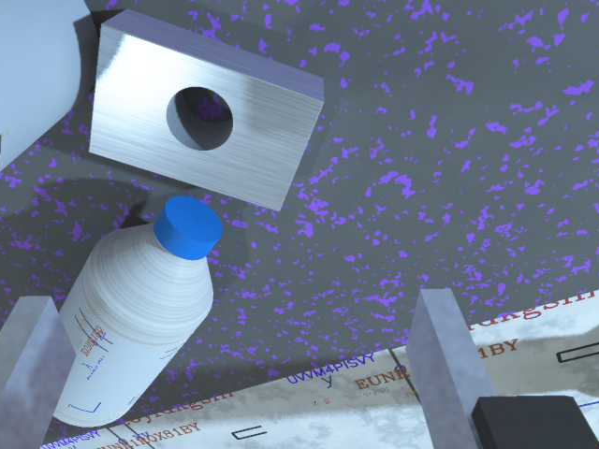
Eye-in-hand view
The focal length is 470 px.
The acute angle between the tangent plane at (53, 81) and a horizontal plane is 90 deg.
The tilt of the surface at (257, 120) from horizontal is 0 deg.
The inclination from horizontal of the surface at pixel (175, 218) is 90 deg.
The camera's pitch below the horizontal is 55 deg.
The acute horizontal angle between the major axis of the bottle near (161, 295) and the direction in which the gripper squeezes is 56 deg.
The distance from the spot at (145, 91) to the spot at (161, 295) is 9.2 centimeters.
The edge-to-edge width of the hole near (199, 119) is 2.9 centimeters.
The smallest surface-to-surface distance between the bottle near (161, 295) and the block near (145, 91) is 1.2 centimeters.
